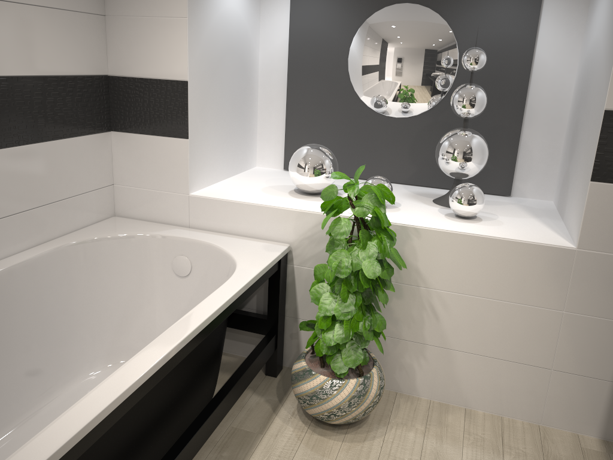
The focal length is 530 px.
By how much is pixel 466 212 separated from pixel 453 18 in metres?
1.11

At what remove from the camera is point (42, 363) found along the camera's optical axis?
2.29 m

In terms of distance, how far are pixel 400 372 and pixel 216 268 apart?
1.01 metres

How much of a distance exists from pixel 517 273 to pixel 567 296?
8.5 inches

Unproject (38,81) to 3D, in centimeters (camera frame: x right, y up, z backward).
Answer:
(-113, 56, -224)

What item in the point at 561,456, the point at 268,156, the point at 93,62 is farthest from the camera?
the point at 268,156

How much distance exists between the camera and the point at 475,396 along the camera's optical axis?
2453mm

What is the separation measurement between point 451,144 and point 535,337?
38.1 inches

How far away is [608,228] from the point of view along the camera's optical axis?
2.10 m

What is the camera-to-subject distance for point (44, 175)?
7.69ft

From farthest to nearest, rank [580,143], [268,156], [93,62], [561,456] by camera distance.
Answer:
[268,156]
[93,62]
[580,143]
[561,456]

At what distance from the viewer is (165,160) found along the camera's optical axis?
2.67 m

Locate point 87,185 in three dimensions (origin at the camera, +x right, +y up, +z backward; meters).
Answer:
(-1.08, 0.13, -2.62)

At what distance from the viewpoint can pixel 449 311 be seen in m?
2.39

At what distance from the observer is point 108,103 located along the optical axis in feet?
8.79

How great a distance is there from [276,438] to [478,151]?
161 cm

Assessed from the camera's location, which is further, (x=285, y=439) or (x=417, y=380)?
(x=417, y=380)

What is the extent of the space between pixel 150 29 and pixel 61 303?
133 centimetres

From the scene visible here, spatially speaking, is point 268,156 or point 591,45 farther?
point 268,156

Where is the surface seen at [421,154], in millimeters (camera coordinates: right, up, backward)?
(667, 337, -3070)

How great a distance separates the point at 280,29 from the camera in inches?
125

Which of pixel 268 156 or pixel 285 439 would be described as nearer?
pixel 285 439

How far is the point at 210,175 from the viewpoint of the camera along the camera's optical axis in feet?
9.39
